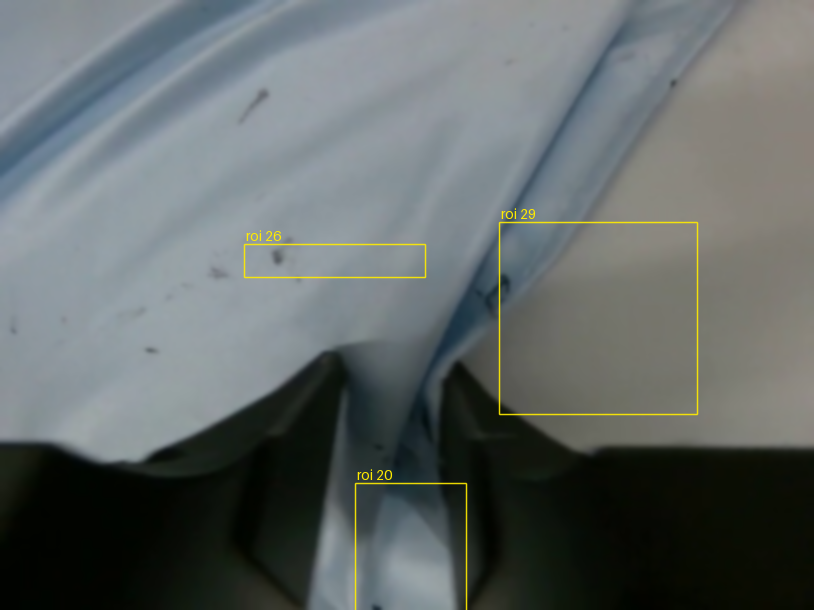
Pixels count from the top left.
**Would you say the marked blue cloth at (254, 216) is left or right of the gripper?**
Left.

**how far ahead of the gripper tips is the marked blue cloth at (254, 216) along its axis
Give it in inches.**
~2.0 inches.

